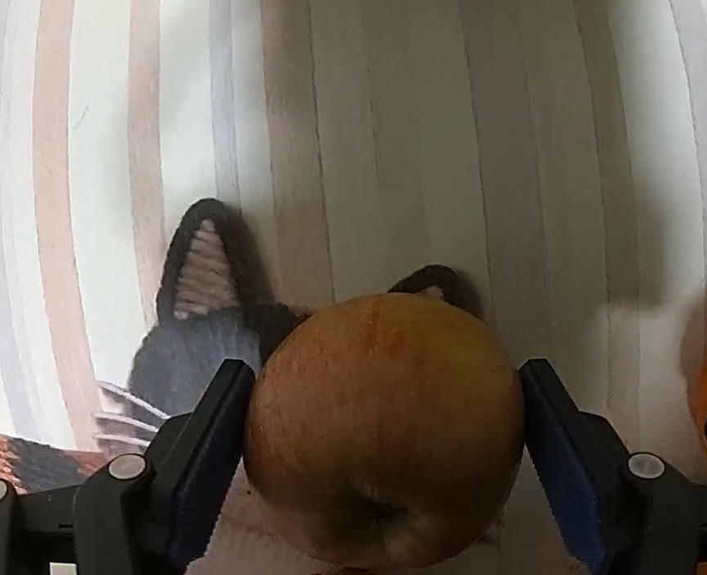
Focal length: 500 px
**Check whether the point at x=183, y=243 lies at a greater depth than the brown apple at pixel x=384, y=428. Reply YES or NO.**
YES.

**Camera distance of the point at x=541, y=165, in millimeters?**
Roughly 132 millimeters.

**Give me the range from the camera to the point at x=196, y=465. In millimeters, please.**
Roughly 77 millimeters.

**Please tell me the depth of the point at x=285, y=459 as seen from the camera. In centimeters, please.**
Roughly 8.2 centimeters.

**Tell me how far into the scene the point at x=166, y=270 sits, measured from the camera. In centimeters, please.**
Roughly 13.9 centimeters.

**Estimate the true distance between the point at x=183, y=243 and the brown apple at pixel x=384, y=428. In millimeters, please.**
Roughly 88 millimeters.

